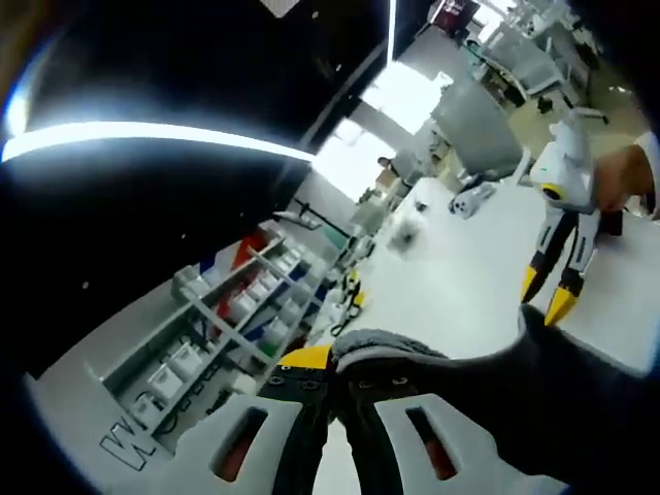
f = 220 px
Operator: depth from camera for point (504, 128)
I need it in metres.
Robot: About 0.54 metres.
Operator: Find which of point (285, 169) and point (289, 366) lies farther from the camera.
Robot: Point (285, 169).
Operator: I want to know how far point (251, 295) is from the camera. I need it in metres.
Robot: About 2.75 metres.
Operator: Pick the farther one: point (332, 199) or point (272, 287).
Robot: Point (332, 199).
